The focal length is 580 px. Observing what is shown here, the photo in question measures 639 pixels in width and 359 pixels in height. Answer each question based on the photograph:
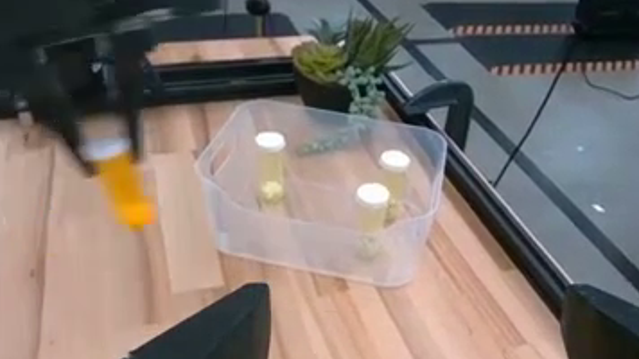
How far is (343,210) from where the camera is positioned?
1.847 feet

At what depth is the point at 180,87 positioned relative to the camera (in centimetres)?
71.8

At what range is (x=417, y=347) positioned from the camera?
0.431 m

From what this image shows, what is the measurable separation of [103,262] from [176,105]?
0.890ft

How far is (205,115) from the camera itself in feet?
2.284

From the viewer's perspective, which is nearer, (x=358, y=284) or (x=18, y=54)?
(x=18, y=54)

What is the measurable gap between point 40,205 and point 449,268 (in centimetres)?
37.3

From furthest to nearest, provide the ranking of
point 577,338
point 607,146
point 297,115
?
1. point 607,146
2. point 297,115
3. point 577,338

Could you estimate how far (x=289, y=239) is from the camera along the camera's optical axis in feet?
1.550

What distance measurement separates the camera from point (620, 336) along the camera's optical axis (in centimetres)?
8.1

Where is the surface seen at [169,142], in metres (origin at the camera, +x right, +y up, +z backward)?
(-0.159, 0.039, -0.645)

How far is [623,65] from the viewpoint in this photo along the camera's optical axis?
298.9 cm

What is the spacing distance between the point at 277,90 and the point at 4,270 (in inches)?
14.68

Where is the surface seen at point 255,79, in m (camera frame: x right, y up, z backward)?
(-0.077, 0.123, -0.738)

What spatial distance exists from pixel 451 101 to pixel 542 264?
0.905ft

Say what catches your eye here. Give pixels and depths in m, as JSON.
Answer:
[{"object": "bottle", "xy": [130, 201], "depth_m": 0.387}]

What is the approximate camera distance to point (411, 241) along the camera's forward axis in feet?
1.461

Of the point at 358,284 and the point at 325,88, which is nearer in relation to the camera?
the point at 358,284
